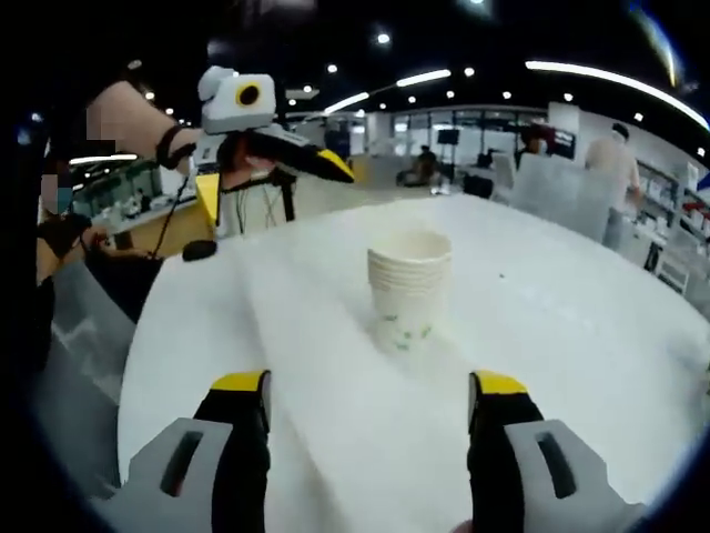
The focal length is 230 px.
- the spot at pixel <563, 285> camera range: 33.0 centimetres.
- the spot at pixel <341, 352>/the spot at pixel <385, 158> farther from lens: The spot at pixel <385, 158>.
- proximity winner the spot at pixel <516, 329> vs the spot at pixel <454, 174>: The spot at pixel <516, 329>.
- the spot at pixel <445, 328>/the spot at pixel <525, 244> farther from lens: The spot at pixel <525, 244>.
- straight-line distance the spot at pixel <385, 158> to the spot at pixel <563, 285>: 498.2 centimetres.
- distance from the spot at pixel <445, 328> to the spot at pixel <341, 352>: 12.5 centimetres.
